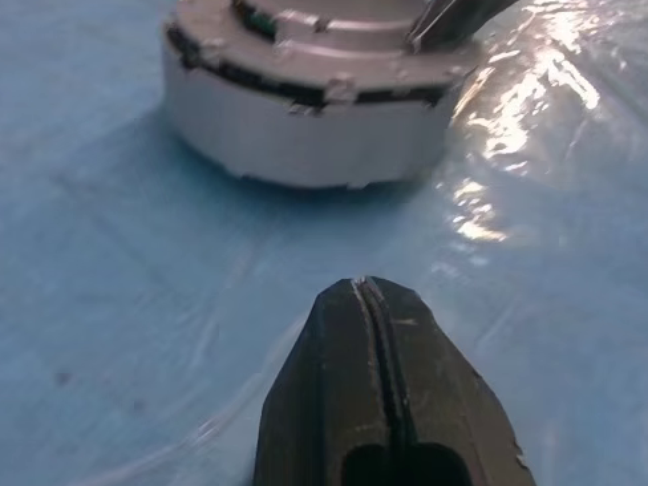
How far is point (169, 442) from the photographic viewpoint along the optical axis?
0.327ft

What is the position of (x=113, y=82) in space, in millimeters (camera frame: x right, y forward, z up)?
(-78, 194, 60)

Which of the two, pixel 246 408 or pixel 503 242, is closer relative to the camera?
pixel 246 408

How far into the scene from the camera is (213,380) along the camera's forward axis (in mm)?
111

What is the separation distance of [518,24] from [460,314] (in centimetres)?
22.4

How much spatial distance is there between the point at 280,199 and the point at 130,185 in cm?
4.4

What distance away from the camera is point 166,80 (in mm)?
149

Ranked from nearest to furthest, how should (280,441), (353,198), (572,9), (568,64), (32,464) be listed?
(280,441) < (32,464) < (353,198) < (568,64) < (572,9)

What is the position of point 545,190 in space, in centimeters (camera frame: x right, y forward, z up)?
(7.5, 18.1, 1.8)

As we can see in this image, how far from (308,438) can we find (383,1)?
0.437ft

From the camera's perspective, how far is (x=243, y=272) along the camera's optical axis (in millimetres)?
135

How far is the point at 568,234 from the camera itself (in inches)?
6.48

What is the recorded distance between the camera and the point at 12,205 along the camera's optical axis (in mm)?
139

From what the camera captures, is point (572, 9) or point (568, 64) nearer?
point (568, 64)

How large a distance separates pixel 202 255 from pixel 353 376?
0.080 meters

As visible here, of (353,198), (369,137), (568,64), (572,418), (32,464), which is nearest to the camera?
(32,464)

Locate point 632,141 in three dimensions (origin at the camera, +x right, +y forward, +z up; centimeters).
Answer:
(12.4, 21.4, 4.1)

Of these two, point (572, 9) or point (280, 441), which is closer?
point (280, 441)

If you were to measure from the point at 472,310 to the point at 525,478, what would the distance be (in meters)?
0.078

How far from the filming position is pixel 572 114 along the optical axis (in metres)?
0.224

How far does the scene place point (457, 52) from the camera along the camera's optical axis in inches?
5.86

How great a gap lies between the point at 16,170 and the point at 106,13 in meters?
0.121

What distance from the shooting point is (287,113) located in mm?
133
